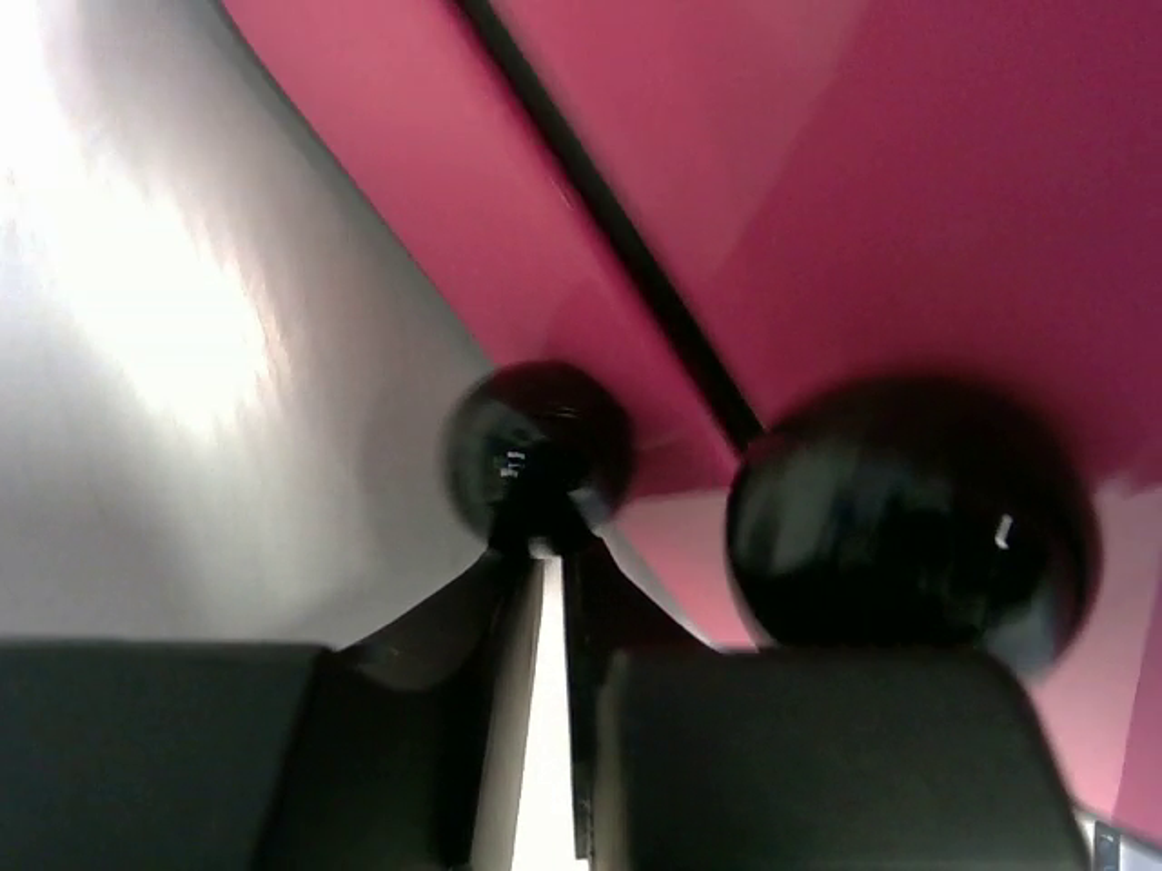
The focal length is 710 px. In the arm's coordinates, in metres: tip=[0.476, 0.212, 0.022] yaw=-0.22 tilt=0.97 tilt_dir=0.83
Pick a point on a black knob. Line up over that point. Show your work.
Black knob: pixel (966, 534)
Where the gripper would land: (551, 525)
Offset right in the image ≈ -0.007 m (measured parallel to the ground, though from here the point appears right of the landing spot)
Offset up in the image ≈ 0.015 m
Image right, in the arm's axes = (cos(yaw), sin(yaw)) = (cos(-0.22), sin(-0.22)) = (0.976, -0.218)
Image up, in the arm's axes = (-sin(yaw), cos(yaw)) = (0.218, 0.976)
Move = offset right × image right + offset up × image up = -0.007 × (0.976, -0.218) + 0.015 × (0.218, 0.976) = (-0.004, 0.016) m
Goal = tip + move = (0.476, 0.212) + (-0.004, 0.016) = (0.472, 0.228) m
Distance to move = √((-0.004)² + 0.016²) = 0.016 m
Lined up to begin with (within 0.02 m)? 0.016 < 0.02, so yes
